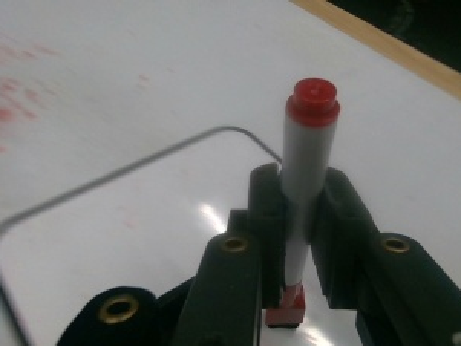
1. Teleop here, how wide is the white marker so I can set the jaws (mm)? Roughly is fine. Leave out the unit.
11
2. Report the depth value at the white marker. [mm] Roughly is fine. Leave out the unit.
70
